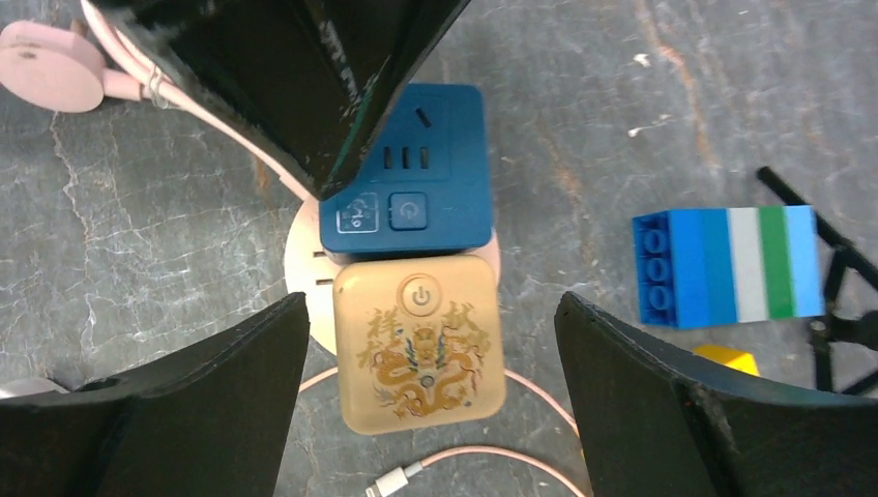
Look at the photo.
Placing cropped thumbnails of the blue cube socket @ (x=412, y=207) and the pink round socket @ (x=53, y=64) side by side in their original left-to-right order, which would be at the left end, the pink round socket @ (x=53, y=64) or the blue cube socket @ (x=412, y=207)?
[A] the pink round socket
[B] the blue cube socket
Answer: A
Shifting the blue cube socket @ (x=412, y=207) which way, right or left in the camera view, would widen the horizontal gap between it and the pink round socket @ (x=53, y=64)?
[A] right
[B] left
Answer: A
